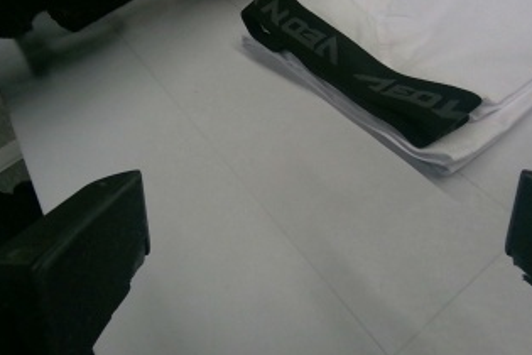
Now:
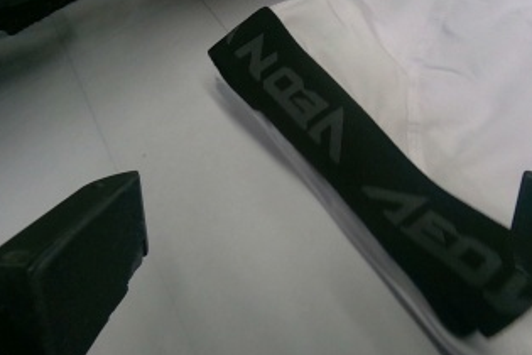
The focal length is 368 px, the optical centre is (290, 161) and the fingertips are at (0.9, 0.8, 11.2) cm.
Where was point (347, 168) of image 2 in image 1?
[342, 66]
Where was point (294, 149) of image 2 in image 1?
[305, 69]
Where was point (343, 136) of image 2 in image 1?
[338, 50]
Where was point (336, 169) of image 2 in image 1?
[336, 69]
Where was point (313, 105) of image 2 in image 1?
[316, 36]
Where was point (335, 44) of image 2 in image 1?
[325, 5]
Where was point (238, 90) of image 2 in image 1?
[264, 34]
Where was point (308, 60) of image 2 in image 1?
[309, 12]
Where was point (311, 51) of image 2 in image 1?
[310, 8]
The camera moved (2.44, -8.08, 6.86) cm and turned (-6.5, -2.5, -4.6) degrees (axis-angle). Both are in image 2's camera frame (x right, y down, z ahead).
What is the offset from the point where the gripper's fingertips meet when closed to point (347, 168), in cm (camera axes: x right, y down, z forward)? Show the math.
Same point in image 1: (342, 66)
Lens distortion: small
Without the rotation = (342, 66) rotated by (6.5, 2.5, 4.6) degrees = (370, 24)
Disparity in y = 24 − 168 = -144 px
Pixels from centre = 24 − 161 = -137 px
Depth = (focal length × move down − pixels from centre × move ahead) / disparity = (368 × (-8.08) − (-137) × 6.86) / (-144) = (-2973.44 − (-939.82)) / (-144) = -2033.62 / (-144) = 14.1 cm
Right of the camera = (x − centre x) × depth / focal length = (347 − 290) × 14.1 / 368 = 2.2 cm
Down from the camera = (y − centre y) × depth / focal length = (168 − 161) × 14.1 / 368 = 0.3 cm
Offset = (right, down, depth) − fingertips = (2.2, 0.3, 14.1) − (0.9, 0.8, 11.2) = (1.3, -0.5, 2.9) cm
Between the fingers? no
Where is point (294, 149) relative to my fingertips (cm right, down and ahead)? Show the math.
Same point in image 1: (305, 69)
Lens distortion: small
Without the rotation = (305, 69) rotated by (6.5, 2.5, 4.6) degrees = (331, 25)
Disparity in y = 25 − 149 = -124 px
Pixels from centre = 25 − 161 = -136 px
Depth = (focal length × move down − pixels from centre × move ahead) / disparity = (368 × (-8.08) − (-136) × 6.86) / (-124) = (-2973.44 − (-932.96)) / (-124) = -2040.48 / (-124) = 16.5 cm
Right of the camera = (x − centre x) × depth / focal length = (294 − 290) × 16.5 / 368 = 0.2 cm
Down from the camera = (y − centre y) × depth / focal length = (149 − 161) × 16.5 / 368 = -0.5 cm
Offset = (right, down, depth) − fingertips = (0.2, -0.5, 16.5) − (0.9, 0.8, 11.2) = (-0.7, -1.3, 5.3) cm
Between the fingers? no
